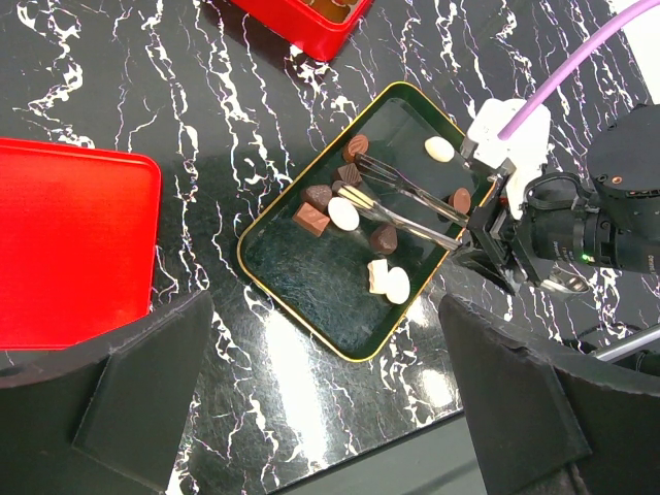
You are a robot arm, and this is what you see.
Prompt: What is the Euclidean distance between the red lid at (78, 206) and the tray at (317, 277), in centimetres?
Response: Straight line: 23.9 cm.

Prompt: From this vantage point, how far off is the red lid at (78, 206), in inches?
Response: 14.7 in or so.

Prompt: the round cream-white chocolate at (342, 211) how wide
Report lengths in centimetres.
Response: I'd say 2.8 cm.

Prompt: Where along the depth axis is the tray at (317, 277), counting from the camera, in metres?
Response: 0.428 m from the camera.

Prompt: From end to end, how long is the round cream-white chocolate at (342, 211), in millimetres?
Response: Looks like 41 mm.

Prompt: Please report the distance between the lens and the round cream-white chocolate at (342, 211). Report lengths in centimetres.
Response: Estimated at 43.6 cm.

